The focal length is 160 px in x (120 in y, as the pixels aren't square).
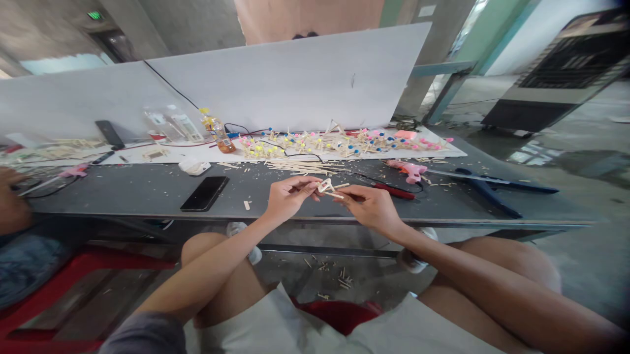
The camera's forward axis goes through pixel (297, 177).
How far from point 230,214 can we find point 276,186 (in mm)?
228

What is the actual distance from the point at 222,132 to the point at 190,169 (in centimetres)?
22.5

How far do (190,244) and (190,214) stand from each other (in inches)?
5.32

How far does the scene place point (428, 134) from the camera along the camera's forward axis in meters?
0.664

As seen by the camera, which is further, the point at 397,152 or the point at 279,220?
the point at 397,152

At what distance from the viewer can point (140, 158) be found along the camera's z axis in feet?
2.417

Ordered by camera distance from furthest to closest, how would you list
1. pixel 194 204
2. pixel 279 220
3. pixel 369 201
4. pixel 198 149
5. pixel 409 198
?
pixel 198 149 > pixel 194 204 > pixel 409 198 > pixel 279 220 > pixel 369 201

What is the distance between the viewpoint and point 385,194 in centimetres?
24.8

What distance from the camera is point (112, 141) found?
92.7 centimetres

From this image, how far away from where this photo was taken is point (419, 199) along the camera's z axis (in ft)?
1.267

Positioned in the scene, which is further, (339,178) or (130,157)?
(130,157)

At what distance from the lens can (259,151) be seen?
2.006ft

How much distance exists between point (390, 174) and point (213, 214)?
530mm

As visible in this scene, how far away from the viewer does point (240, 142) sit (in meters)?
0.756

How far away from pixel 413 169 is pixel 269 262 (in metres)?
0.977

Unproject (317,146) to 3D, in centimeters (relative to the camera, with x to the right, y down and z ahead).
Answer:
(8.0, -16.7, 63.8)

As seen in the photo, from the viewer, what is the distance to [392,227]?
9.35 inches

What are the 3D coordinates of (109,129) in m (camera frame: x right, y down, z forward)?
(-1.106, -0.376, 0.923)

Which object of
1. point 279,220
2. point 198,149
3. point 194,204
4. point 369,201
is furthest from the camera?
point 198,149

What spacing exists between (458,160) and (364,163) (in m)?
0.298

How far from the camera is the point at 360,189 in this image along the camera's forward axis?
260 mm

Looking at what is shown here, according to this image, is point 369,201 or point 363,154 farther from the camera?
point 363,154

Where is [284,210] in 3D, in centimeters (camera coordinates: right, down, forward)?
(-2.3, 7.6, 26.9)
